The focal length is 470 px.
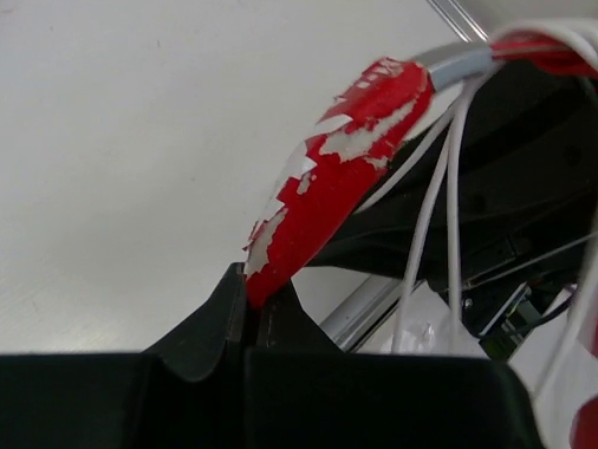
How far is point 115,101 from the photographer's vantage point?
46.6 centimetres

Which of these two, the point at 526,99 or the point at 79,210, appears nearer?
the point at 526,99

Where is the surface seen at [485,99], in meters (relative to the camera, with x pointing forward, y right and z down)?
(0.167, 0.066, -0.044)

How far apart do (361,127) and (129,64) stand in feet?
1.48

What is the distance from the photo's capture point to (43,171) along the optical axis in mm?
426

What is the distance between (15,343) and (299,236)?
0.38 meters

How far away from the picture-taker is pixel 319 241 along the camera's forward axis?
0.365 feet

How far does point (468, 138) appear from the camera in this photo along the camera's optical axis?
170mm

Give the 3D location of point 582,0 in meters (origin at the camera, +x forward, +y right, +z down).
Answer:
(0.591, 0.354, -0.280)

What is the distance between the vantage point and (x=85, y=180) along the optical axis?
436mm

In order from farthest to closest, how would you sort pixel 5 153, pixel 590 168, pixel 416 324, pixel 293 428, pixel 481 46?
pixel 416 324 > pixel 5 153 > pixel 590 168 > pixel 481 46 > pixel 293 428

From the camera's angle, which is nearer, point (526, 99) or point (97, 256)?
point (526, 99)

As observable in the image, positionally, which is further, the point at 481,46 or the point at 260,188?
the point at 260,188

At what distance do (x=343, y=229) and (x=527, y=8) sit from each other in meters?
0.62

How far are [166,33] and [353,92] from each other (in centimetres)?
46.8

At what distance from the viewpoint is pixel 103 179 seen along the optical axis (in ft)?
1.45

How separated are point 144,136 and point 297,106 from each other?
0.17m

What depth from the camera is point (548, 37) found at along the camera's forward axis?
109mm

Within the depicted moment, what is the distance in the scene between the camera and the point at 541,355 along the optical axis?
53.4 cm

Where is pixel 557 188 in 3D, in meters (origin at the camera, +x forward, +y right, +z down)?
(0.153, 0.084, -0.012)

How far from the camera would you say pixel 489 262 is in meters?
0.19

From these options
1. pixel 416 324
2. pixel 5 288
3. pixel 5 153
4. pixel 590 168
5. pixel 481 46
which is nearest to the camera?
pixel 481 46

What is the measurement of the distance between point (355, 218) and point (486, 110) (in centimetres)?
6.1
